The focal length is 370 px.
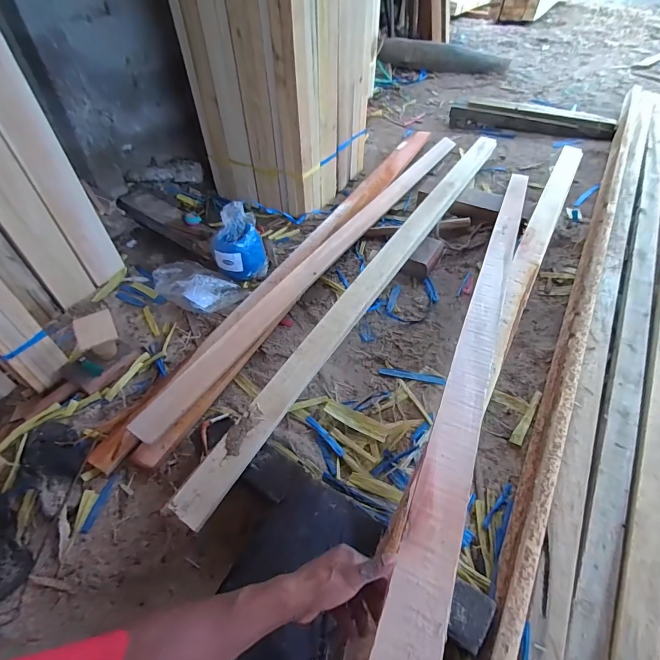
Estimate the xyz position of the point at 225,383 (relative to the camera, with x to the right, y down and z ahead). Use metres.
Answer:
(-0.287, 0.148, 1.006)

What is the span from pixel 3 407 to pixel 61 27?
44.82 inches

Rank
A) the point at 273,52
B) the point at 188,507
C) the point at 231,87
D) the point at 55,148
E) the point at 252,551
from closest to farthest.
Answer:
the point at 252,551, the point at 188,507, the point at 55,148, the point at 273,52, the point at 231,87

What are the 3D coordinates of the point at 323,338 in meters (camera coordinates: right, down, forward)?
(-0.018, 0.022, 0.973)

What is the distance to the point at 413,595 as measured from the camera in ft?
1.391

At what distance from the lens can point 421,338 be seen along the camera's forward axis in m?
1.168

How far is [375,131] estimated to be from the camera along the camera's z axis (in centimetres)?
211.1

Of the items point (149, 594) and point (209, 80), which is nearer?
point (149, 594)

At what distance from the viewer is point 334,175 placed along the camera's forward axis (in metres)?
1.633

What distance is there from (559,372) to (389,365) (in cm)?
45.0

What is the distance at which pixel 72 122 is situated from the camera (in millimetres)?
1274

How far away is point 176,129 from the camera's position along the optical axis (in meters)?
1.796

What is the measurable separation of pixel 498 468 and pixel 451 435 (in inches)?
15.67

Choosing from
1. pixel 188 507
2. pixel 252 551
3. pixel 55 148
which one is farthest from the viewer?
pixel 55 148

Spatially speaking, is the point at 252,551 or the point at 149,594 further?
the point at 149,594

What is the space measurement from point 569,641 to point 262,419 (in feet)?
2.301

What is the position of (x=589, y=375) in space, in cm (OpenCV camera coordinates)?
(69.0, 12.1, 98.0)

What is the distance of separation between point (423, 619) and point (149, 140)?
1967 mm

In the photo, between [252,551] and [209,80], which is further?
[209,80]

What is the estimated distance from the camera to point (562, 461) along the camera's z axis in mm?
838

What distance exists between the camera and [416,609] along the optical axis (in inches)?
16.34

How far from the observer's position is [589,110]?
210.6 centimetres

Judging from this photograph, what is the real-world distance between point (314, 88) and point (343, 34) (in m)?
0.211
